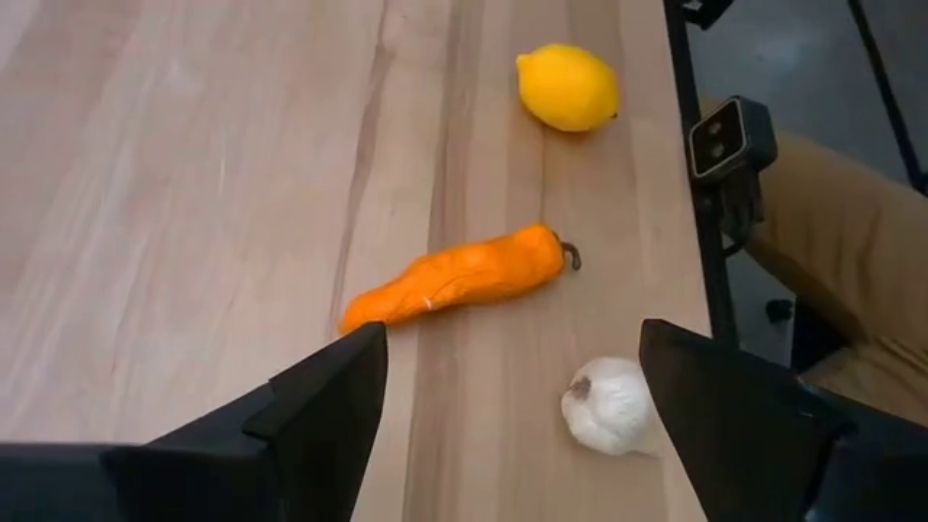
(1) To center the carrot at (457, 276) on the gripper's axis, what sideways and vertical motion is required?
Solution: 0.6 in left / 1.2 in down
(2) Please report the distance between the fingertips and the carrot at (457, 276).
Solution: 5.0 in
